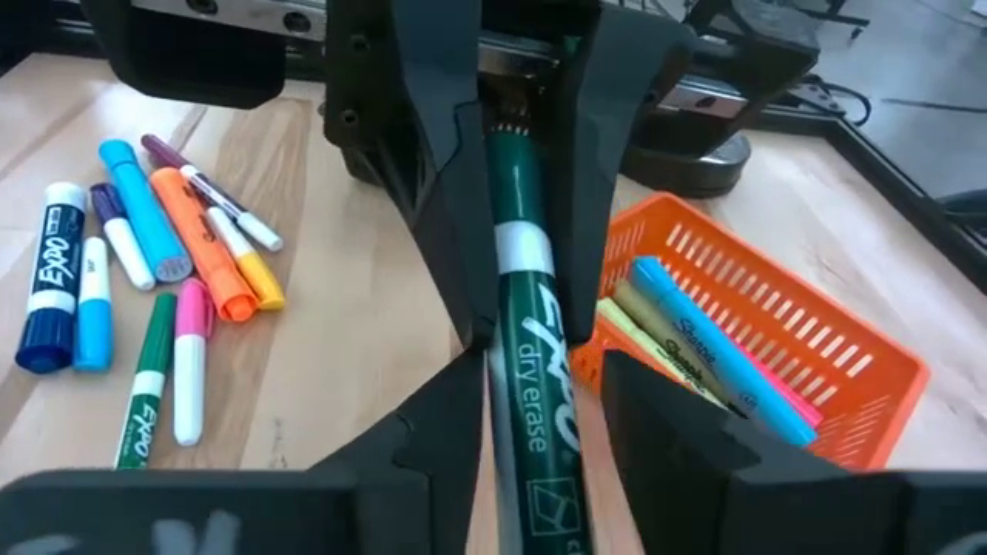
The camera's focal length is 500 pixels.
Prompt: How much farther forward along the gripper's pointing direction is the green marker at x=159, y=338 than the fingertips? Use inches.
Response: About 4.1 inches along the axis.

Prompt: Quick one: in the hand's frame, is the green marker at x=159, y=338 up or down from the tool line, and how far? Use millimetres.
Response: Move the gripper 47 millimetres down.

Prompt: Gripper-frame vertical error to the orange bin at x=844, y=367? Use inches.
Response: Move 2.8 inches down.

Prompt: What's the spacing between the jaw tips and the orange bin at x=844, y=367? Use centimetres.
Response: I'd put it at 21.4 centimetres.

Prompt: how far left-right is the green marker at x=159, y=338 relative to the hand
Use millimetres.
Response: Probably 162 millimetres left.

